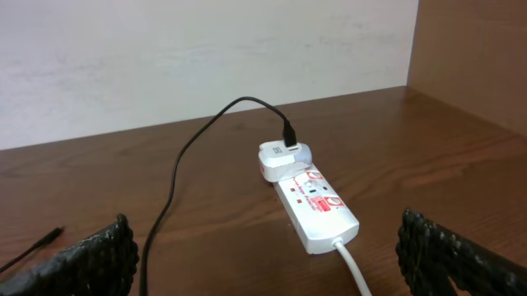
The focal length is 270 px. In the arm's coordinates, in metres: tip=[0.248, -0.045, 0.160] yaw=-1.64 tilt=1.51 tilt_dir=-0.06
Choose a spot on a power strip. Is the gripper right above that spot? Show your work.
Power strip: pixel (324, 221)
Going straight down, the gripper lands: below the image
Offset right in the image ≈ 0.056 m
Offset up in the image ≈ 0.147 m
Image right, in the arm's axes = (cos(yaw), sin(yaw)) = (cos(-1.64), sin(-1.64)) = (-0.069, -0.998)
Image up, in the arm's axes = (-sin(yaw), cos(yaw)) = (0.998, -0.069)
Move = offset right × image right + offset up × image up = 0.056 × (-0.069, -0.998) + 0.147 × (0.998, -0.069) = (0.143, -0.066) m
New position = tip + move = (0.248, -0.045) + (0.143, -0.066) = (0.391, -0.111) m
Distance to move = √(0.143² + (-0.066)²) = 0.157 m
Lined up (within 0.02 m)? 0.157 ≥ 0.02, so no
